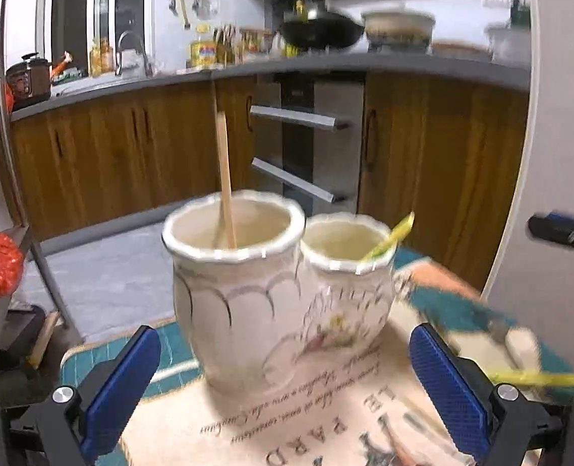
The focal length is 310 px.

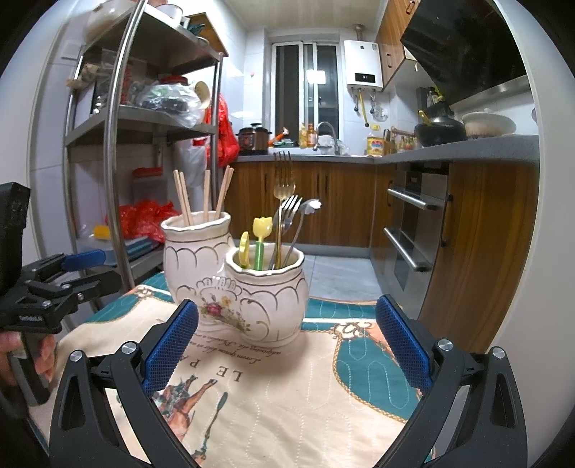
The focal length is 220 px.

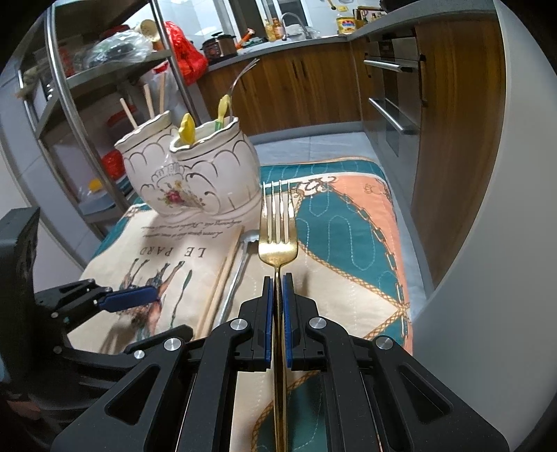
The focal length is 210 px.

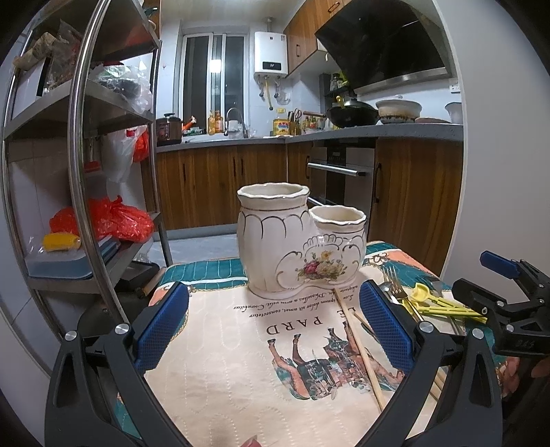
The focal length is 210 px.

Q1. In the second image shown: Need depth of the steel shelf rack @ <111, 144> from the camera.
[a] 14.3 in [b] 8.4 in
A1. a

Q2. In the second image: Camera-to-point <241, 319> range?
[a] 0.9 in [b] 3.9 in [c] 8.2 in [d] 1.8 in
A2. c

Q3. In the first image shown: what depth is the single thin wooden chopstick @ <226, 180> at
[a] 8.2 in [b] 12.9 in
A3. a

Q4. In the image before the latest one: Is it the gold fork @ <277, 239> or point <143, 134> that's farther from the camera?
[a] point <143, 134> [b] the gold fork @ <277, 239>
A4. a

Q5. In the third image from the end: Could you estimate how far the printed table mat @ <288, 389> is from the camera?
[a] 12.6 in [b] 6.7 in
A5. b

